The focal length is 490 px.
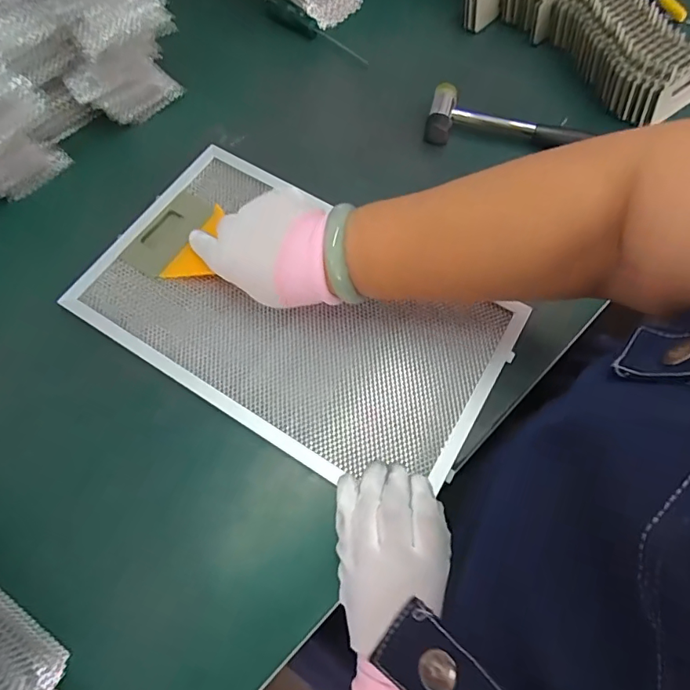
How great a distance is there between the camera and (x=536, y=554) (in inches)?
8.91

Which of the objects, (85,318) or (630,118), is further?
(630,118)

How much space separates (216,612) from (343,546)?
0.335 ft

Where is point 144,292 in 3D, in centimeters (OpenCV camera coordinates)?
(-17.0, -4.5, 41.2)

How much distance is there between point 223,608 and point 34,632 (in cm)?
12.1

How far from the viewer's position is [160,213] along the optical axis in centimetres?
44.4

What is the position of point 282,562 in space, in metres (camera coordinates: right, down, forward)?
(-0.045, 0.156, 0.348)

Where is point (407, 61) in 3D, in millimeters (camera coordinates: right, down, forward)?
(68, -310, 531)

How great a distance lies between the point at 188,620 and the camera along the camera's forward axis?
0.336 m

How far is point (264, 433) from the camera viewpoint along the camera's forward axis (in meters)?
0.368

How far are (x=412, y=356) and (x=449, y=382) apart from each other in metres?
0.036

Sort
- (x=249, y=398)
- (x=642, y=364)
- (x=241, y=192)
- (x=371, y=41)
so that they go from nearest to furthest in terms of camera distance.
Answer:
(x=642, y=364), (x=249, y=398), (x=241, y=192), (x=371, y=41)

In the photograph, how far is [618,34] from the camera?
1.542 feet

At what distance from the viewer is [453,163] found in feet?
1.691

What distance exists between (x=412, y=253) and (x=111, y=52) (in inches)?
13.40

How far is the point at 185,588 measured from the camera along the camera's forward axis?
34.5 cm

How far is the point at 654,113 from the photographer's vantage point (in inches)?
18.84

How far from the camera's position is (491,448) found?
14.72 inches

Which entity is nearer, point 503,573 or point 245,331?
point 503,573

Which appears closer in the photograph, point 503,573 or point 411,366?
point 503,573

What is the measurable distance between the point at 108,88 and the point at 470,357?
16.07 inches

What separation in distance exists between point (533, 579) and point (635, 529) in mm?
51

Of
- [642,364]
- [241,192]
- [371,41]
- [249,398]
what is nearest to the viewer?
[642,364]
